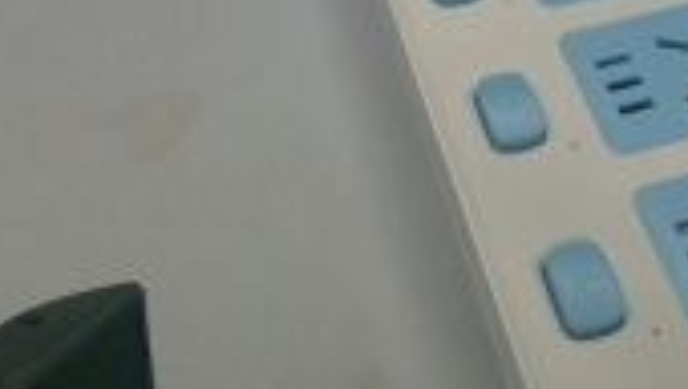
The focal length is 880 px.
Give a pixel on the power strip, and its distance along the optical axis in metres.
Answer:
[629, 139], 0.168 metres

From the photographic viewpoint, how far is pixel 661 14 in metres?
0.184

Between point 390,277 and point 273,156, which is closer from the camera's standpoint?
point 390,277

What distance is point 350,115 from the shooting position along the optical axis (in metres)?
0.218

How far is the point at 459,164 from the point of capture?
6.76 inches

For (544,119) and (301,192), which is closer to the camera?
(544,119)

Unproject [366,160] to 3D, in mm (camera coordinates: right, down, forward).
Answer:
(6, -8, 210)

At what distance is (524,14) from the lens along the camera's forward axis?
190 mm

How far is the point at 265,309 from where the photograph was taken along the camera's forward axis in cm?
19.3

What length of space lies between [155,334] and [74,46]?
0.088 m

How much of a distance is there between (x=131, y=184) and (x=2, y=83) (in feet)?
0.163

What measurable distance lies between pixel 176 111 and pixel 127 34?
30 mm

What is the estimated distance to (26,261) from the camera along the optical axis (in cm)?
20.9

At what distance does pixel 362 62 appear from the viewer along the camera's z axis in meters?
0.227

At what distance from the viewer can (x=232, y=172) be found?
0.701 ft

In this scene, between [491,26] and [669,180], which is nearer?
[669,180]

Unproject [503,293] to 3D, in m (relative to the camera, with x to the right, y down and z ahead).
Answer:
(0.029, 0.018, 0.155)

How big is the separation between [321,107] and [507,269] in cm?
8.0
